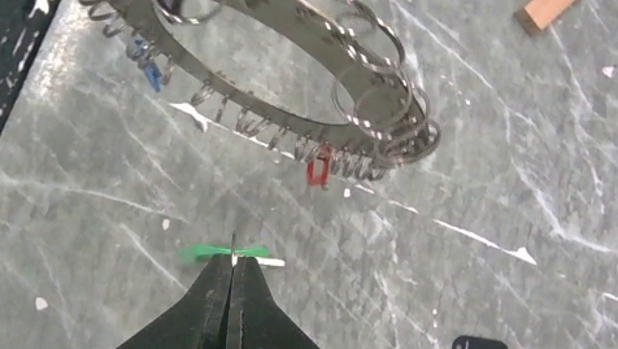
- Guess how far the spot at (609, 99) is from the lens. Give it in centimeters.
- 51.6 cm
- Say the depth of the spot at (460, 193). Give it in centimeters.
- 47.6 cm
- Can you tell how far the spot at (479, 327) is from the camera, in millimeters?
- 475 mm
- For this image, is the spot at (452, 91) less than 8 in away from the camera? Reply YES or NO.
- NO
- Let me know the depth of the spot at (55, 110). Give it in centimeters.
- 39.6 cm
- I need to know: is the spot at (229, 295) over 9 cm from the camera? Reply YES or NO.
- YES
